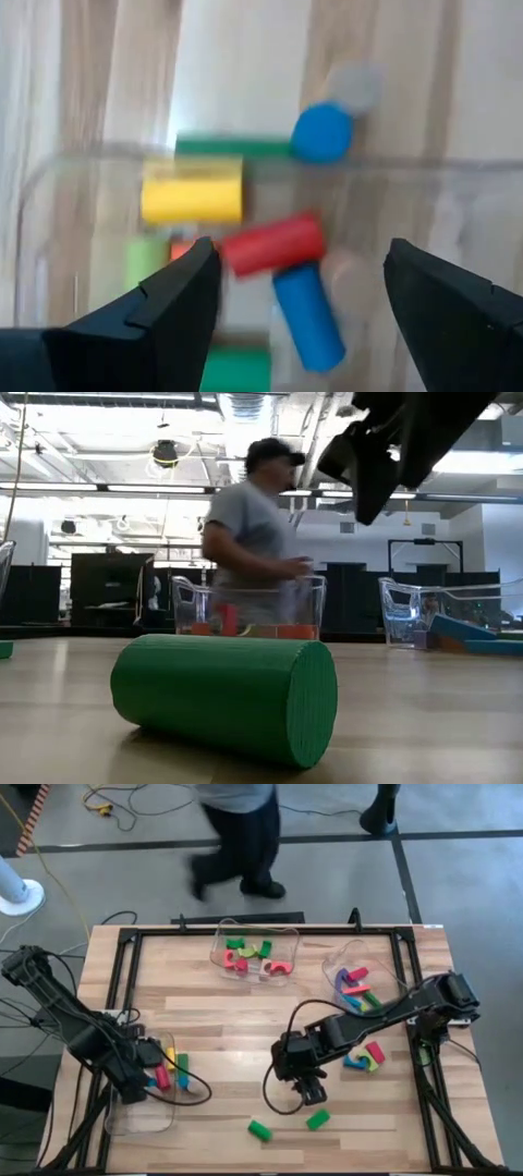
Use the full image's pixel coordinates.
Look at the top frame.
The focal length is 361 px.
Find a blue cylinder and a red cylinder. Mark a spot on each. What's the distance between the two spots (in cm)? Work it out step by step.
Blue cylinder: at (307, 318), depth ≈ 21.9 cm
Red cylinder: at (272, 245), depth ≈ 22.0 cm
Gap in the image plane ≈ 4.9 cm
Depth gap = 22.0 - 21.9 = 0.1 cm
Distance = √(gap in the image plane² + depth gap²) = √(4.9² + 0.1²) = 4.9 cm
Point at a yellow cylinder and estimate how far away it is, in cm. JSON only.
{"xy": [191, 198], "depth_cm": 21.6}
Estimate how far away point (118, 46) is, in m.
0.242
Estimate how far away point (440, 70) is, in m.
0.249
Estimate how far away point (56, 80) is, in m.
0.242
